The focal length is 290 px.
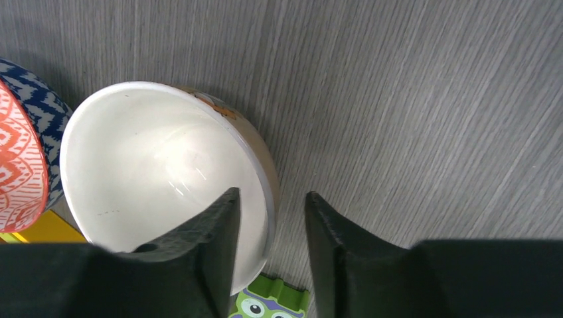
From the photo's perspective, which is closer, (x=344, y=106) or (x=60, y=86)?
(x=344, y=106)

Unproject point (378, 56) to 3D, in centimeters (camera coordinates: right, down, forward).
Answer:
(5.1, -5.4, 14.6)

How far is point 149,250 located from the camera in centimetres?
7.3

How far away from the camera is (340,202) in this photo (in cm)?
17.7

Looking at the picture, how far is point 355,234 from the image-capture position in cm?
8.9

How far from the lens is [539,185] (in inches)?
5.74

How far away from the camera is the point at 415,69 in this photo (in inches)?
5.66

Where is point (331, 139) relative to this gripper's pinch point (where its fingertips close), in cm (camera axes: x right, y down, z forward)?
(3.4, -3.1, 1.7)

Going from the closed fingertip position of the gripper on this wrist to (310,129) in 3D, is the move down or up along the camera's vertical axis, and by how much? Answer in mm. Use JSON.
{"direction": "up", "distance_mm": 37}

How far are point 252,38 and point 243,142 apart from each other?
77 millimetres

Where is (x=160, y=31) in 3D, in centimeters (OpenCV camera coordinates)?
(-7.0, -7.9, 17.2)

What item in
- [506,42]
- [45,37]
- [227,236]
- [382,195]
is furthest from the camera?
[45,37]

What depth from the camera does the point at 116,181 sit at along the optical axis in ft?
0.535

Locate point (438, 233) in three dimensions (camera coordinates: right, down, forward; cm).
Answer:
(9.4, 4.2, 16.7)

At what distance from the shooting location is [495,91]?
5.43 inches

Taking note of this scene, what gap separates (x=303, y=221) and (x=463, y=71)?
12.2cm

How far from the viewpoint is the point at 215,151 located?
178 mm

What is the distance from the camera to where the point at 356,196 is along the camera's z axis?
0.173 metres

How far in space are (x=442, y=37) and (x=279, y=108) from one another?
8.9 centimetres

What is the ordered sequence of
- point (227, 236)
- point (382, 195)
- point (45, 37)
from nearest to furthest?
point (227, 236) < point (382, 195) < point (45, 37)

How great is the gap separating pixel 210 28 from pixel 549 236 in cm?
21.8

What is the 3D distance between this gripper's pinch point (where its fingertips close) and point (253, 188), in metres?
0.024

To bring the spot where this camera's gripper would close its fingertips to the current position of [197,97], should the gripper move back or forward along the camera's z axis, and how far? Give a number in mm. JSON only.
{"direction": "back", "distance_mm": 33}

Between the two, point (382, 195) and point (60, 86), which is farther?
point (60, 86)

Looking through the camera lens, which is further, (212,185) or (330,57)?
(212,185)

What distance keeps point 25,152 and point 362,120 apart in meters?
0.245
